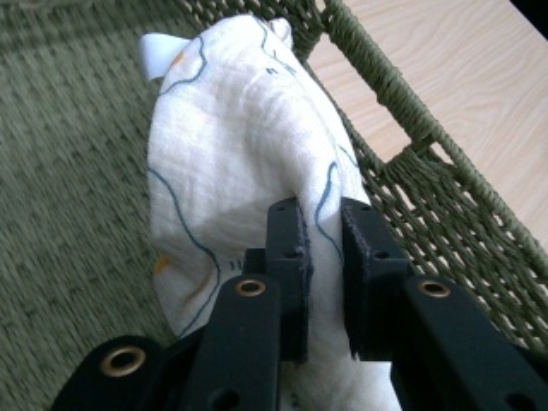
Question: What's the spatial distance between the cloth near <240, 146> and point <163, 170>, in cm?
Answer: 2.5 cm

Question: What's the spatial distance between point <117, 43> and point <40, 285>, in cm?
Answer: 17.8 cm

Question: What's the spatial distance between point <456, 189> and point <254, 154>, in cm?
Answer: 12.4 cm

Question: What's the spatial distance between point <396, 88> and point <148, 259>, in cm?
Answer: 16.7 cm

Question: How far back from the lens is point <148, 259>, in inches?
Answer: 8.7 in

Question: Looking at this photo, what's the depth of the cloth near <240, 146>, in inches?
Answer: 4.4 in

